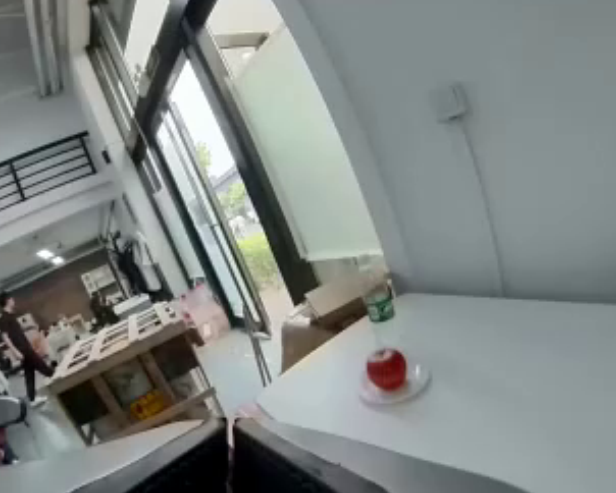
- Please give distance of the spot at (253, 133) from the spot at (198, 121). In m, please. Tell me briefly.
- The distance is about 0.79 meters.
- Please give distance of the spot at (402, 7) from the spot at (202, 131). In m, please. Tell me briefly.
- The distance is about 1.95 meters.
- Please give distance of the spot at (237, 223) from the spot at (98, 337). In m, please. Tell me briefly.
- The distance is about 1.52 meters.
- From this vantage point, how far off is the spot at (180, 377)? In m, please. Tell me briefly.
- About 1.03 meters.
